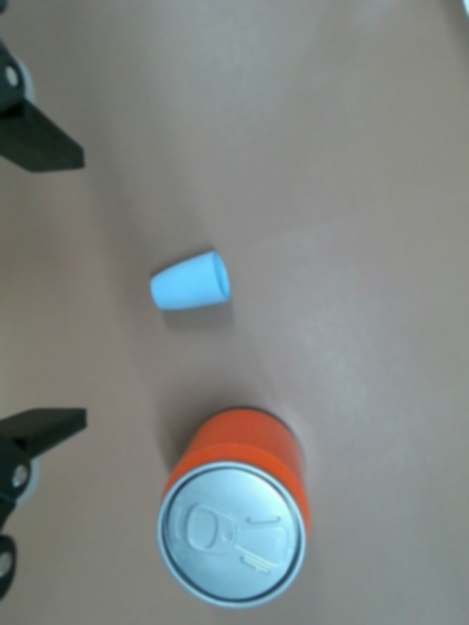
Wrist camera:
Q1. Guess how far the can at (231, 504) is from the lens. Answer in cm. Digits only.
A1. 44.8

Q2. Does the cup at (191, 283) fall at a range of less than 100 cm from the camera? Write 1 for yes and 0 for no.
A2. 1

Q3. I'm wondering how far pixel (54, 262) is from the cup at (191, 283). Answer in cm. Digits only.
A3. 26.0

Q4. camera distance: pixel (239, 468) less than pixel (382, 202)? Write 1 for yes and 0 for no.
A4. 1

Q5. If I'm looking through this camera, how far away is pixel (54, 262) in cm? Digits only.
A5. 68.1

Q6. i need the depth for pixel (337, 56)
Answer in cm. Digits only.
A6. 62.3

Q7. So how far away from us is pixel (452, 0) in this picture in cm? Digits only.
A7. 60.4

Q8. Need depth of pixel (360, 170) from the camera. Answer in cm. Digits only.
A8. 62.1

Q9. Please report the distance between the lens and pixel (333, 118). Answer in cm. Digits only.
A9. 62.5

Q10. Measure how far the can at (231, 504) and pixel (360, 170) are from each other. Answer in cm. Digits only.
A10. 50.4

